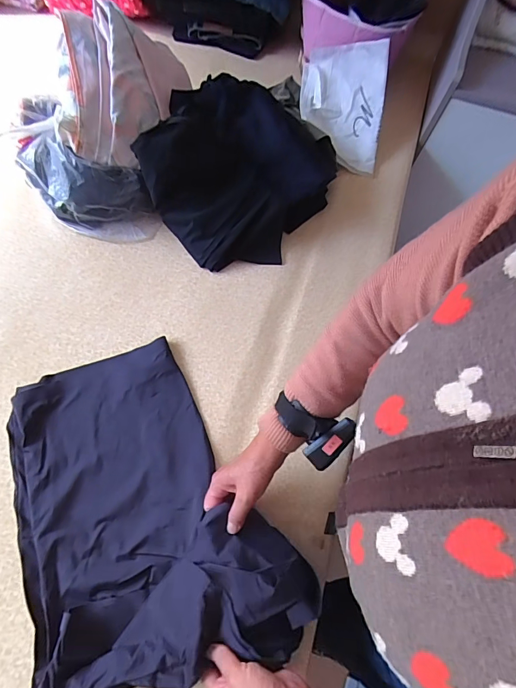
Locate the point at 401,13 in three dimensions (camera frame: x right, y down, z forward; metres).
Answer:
(0.320, -0.749, 0.934)

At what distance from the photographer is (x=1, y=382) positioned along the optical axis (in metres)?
0.604

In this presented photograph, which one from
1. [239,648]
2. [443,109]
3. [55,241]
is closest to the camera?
[239,648]

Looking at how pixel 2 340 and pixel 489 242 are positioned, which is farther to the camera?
pixel 2 340

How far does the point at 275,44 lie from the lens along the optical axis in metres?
1.108

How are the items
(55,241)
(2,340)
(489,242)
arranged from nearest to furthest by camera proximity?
(489,242), (2,340), (55,241)

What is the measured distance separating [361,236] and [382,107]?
0.331 m

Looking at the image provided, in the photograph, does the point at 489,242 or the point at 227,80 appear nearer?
the point at 489,242

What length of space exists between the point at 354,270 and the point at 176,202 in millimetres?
364

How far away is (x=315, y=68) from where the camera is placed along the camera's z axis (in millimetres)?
954

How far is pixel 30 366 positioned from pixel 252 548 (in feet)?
1.500

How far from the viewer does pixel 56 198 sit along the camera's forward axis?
2.301 ft

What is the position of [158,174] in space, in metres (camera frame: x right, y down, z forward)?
(-0.174, -0.291, 0.666)

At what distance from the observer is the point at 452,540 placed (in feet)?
0.623

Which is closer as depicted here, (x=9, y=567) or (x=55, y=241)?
(x=9, y=567)

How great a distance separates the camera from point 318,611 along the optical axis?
0.445m

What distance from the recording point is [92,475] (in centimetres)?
55.8

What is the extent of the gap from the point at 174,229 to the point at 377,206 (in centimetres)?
44.3

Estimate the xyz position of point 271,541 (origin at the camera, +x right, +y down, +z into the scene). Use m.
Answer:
(0.016, 0.259, 0.501)

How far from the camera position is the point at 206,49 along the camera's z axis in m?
1.084

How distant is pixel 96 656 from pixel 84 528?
14.9 cm

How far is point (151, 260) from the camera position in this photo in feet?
2.451

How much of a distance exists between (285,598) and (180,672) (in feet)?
0.467
